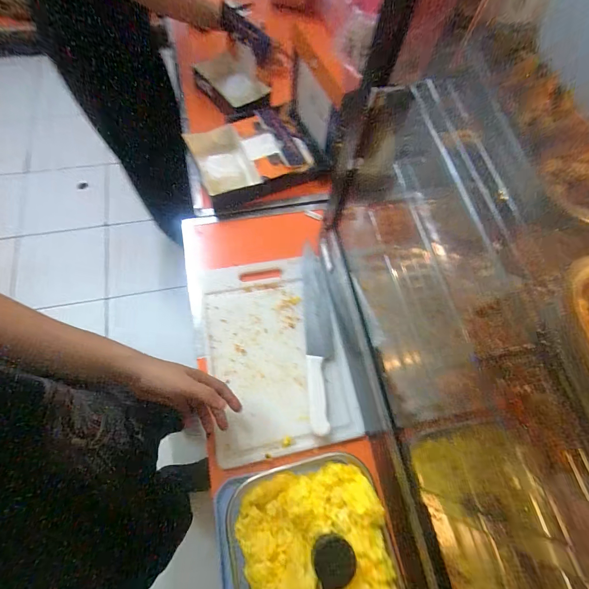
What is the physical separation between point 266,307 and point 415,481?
14.83 inches

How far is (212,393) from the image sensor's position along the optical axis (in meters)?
0.462

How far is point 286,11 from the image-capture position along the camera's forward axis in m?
0.841

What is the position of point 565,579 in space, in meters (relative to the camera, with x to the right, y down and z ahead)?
(0.314, 0.330, 0.378)

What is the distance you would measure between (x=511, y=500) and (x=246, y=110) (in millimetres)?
873

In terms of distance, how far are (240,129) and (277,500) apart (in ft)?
2.398

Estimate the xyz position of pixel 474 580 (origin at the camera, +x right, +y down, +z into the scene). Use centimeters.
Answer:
(23.7, 37.7, 42.9)

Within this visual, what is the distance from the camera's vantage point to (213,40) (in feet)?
2.715

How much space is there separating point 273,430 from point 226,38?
0.885 metres

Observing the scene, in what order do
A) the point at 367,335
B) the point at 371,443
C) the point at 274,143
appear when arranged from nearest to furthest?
the point at 371,443, the point at 367,335, the point at 274,143

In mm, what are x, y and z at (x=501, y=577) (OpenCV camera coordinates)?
(263, 359, 414)

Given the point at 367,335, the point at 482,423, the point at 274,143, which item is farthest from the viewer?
the point at 274,143

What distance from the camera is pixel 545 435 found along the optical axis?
0.441 meters

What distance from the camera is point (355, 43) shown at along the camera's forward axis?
673 mm

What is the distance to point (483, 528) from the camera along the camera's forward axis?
1.435 ft

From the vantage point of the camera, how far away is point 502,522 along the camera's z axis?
0.429m

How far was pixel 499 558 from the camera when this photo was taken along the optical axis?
42.0 centimetres

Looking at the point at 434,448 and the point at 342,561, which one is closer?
the point at 342,561

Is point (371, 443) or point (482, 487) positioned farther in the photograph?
point (371, 443)

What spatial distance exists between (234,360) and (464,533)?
42.3 cm

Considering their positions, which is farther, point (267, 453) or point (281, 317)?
point (281, 317)

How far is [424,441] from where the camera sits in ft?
1.707

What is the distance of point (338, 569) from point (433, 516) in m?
0.140
